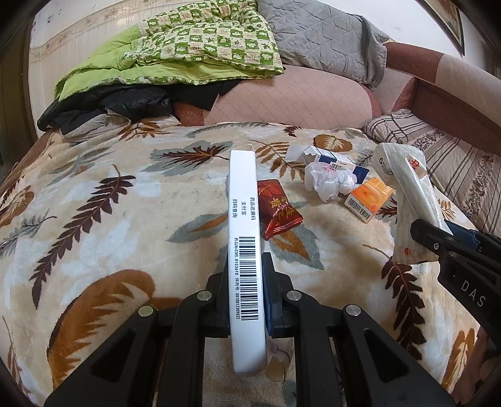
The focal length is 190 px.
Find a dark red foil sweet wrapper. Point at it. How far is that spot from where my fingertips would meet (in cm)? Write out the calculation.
Where the fingertips would meet: pixel (249, 258), depth ~ 13.1 cm
Dark red foil sweet wrapper: pixel (280, 210), depth ~ 19.4 cm
Ahead = object depth - fingertip depth = 19.4 - 13.1 = 6.3 cm
Right of the fingertips ~ 3.2 cm
Down from the fingertips ~ -3.3 cm
Distance = sqrt(ahead**2 + right**2 + down**2) = sqrt(6.3**2 + 3.2**2 + (-3.3)**2) = 7.8 cm
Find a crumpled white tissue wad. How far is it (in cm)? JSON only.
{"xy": [327, 183], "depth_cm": 22.8}
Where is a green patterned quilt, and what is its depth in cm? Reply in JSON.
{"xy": [200, 47], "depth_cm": 35.7}
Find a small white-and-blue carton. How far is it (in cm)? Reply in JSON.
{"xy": [325, 156], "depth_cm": 26.9}
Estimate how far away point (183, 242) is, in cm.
17.9
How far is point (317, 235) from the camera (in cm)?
20.4
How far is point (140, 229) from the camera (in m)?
0.181
